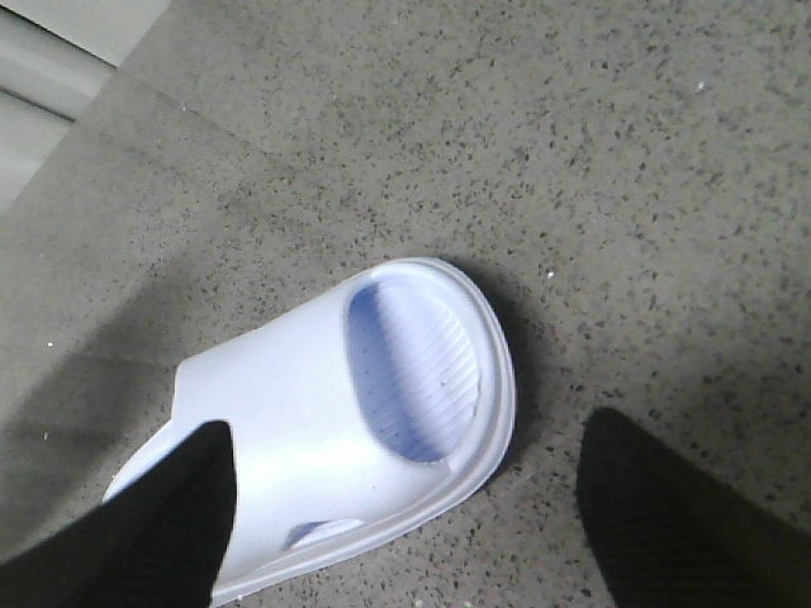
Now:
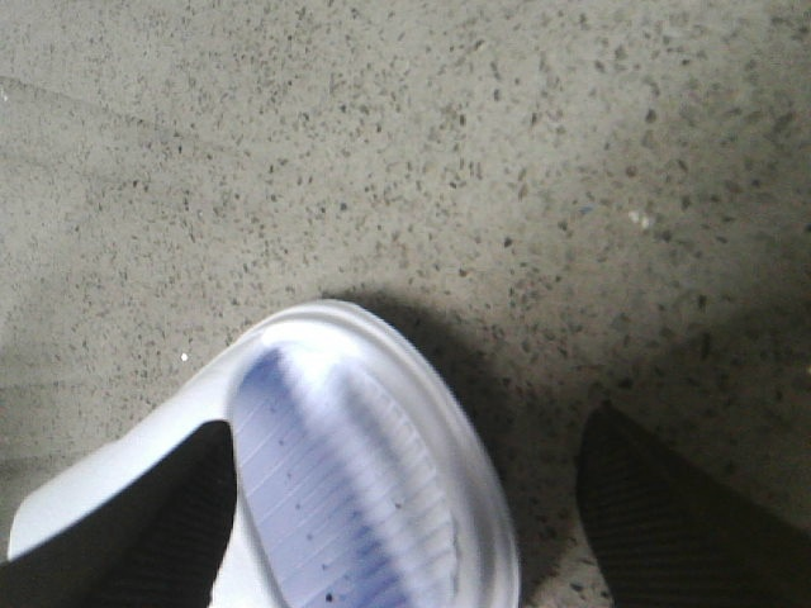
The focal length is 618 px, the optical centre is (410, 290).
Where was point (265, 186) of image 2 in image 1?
[382, 188]
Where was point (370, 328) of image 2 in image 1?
[446, 269]
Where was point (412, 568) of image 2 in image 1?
[446, 420]
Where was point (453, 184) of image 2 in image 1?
[513, 196]
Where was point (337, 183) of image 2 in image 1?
[434, 189]
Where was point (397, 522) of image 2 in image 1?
[440, 394]
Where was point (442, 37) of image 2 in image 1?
[523, 106]
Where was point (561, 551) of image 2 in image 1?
[544, 427]
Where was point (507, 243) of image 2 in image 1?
[542, 235]
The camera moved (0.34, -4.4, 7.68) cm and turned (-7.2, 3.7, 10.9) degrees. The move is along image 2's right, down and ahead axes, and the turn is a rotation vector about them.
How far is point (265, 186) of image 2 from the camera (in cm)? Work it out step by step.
In image 1: (382, 188)
Lens distortion: small
With the camera's turn undone = (382, 188) rotated by (7.2, -3.7, -10.9) degrees = (314, 117)
Parallax in y = 117 - 186 = -69 px
Pixels from centre = 117 - 290 = -173 px
Depth = (focal length * move down - pixels from centre * move ahead) / parallax = (618 * (-4.4) - (-173) * 7.68) / (-69) = (-2719.2 - (-1328.64)) / (-69) = -1390.56 / (-69) = 20.2 cm
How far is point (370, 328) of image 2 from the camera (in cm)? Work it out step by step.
In image 1: (446, 269)
Lens distortion: small
With the camera's turn undone = (446, 269) rotated by (7.2, -3.7, -10.9) degrees = (394, 188)
Parallax in y = 188 - 328 = -140 px
Pixels from centre = 188 - 290 = -102 px
Depth = (focal length * move down - pixels from centre * move ahead) / parallax = (618 * (-4.4) - (-102) * 7.68) / (-140) = (-2719.2 - (-783.36)) / (-140) = -1935.84 / (-140) = 13.8 cm
